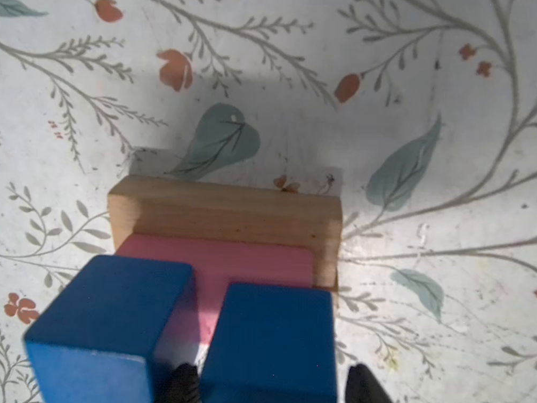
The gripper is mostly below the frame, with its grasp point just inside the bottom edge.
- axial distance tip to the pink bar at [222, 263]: 0.02 m
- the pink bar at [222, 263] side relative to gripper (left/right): left
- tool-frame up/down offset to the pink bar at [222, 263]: 0.02 m up
